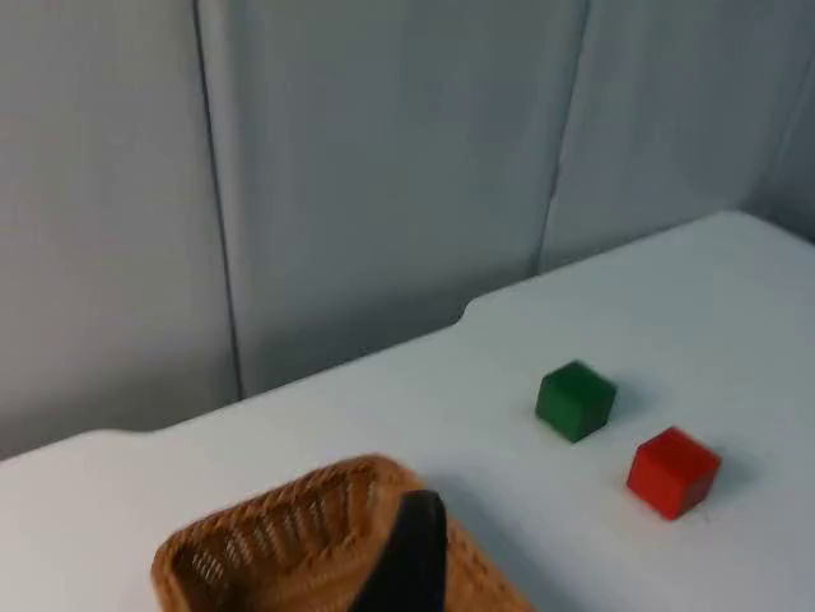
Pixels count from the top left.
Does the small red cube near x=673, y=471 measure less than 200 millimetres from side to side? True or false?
True
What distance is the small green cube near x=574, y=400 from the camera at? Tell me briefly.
The z-distance from the camera to the small green cube near x=574, y=400 is 715 millimetres.
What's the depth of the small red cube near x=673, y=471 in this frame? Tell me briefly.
In this image, the depth of the small red cube near x=673, y=471 is roughly 646 millimetres.
